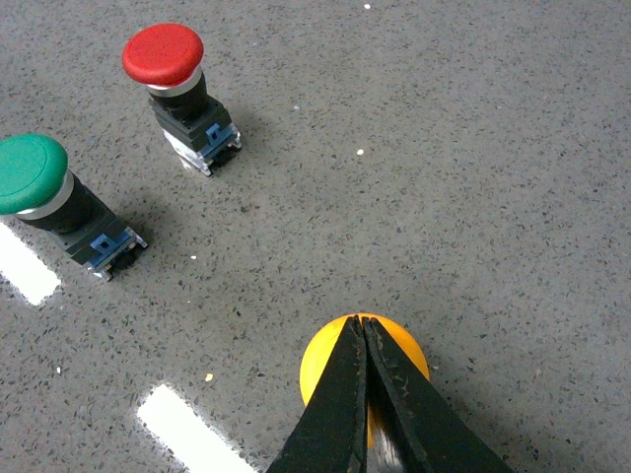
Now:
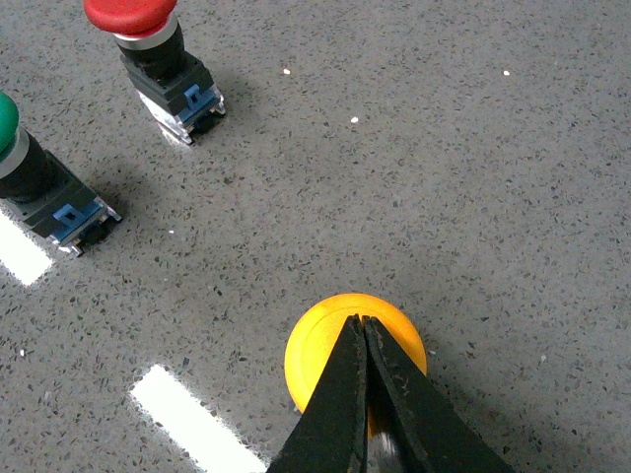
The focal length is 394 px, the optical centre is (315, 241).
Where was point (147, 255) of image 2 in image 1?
[171, 279]
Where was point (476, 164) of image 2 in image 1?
[473, 191]
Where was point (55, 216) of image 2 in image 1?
[92, 245]
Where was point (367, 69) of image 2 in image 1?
[370, 104]
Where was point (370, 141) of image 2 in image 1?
[374, 171]
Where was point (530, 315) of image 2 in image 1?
[525, 332]
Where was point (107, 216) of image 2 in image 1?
[136, 243]
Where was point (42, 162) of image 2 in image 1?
[83, 197]
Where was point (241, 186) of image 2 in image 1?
[256, 215]
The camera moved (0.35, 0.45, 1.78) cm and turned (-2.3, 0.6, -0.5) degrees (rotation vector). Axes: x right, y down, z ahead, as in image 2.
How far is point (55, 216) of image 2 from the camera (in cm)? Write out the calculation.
In image 1: (92, 245)
Lens distortion: small
Without the rotation = (92, 245) rotated by (2.3, -0.6, 0.5) degrees = (86, 227)
Parallax in x = 86 - 55 = 31 px
Pixels from centre = 86 - 315 = -229 px
Depth = (focal length * move right - pixels from centre * move ahead) / parallax = (394 * 0.35 - (-229) * 1.78) / 31 = (137.9 - (-407.62)) / 31 = 545.52 / 31 = 17.6 cm
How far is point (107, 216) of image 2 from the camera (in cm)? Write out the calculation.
In image 1: (136, 243)
Lens distortion: small
Without the rotation = (136, 243) rotated by (2.3, -0.6, 0.5) degrees = (131, 226)
Parallax in x = 131 - 107 = 24 px
Pixels from centre = 131 - 315 = -184 px
Depth = (focal length * move right - pixels from centre * move ahead) / parallax = (394 * 0.35 - (-184) * 1.78) / 24 = (137.9 - (-327.52)) / 24 = 465.42 / 24 = 19.4 cm
